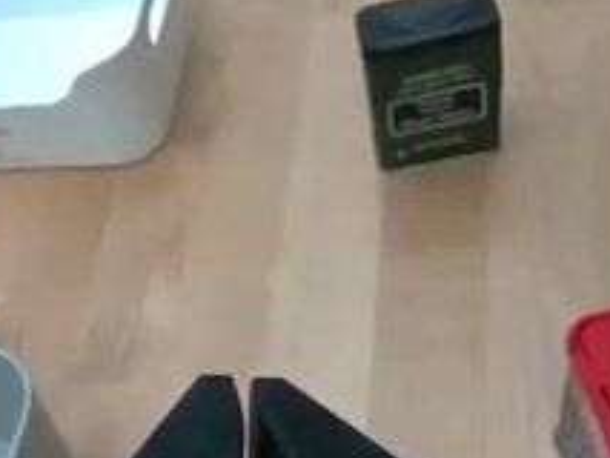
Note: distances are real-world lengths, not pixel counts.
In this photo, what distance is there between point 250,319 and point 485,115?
142mm

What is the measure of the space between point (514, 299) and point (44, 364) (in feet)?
0.711

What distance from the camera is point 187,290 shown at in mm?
445

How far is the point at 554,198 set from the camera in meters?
0.446

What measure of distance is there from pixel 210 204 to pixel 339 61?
0.112 meters

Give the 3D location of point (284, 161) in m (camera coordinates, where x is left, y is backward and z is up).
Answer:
(0.012, -0.484, 0.034)

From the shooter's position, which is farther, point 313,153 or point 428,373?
point 313,153

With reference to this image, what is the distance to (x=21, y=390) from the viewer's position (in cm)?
35.0

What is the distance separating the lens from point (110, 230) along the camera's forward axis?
0.475 meters

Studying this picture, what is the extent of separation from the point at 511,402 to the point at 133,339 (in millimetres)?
171

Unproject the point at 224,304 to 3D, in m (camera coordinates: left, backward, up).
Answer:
(0.039, -0.438, -0.036)

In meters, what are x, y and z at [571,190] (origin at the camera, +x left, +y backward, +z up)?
(-0.118, -0.447, 0.017)

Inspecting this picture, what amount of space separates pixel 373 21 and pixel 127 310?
0.175 metres

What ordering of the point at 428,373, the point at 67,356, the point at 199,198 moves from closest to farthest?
the point at 428,373 → the point at 67,356 → the point at 199,198

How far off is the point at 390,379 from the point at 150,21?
21.0 centimetres

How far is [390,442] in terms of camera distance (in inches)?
15.25

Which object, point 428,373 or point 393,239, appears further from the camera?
point 393,239

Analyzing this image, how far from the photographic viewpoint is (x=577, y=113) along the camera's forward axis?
47.3 cm

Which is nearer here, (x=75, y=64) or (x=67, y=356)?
(x=67, y=356)

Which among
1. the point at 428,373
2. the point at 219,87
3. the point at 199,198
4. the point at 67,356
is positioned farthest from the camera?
the point at 219,87

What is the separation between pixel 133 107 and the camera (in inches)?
18.56

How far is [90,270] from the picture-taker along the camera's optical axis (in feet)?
1.515

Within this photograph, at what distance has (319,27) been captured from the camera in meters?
0.538
